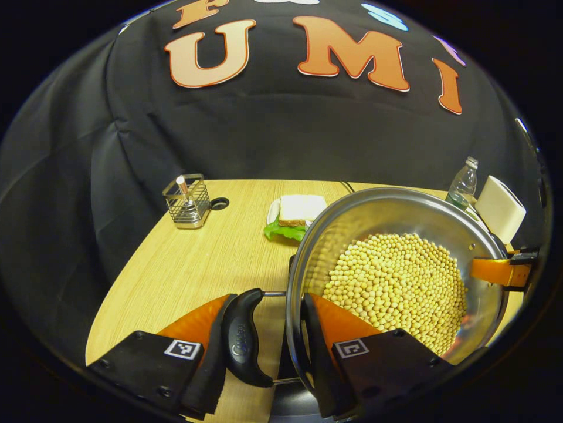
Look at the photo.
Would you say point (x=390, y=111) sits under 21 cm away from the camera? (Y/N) N
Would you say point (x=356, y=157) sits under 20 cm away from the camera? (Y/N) N
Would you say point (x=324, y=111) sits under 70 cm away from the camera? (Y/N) Y
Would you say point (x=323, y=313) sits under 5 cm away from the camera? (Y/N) N
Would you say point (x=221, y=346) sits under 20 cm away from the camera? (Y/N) Y
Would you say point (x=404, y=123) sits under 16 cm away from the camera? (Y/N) N
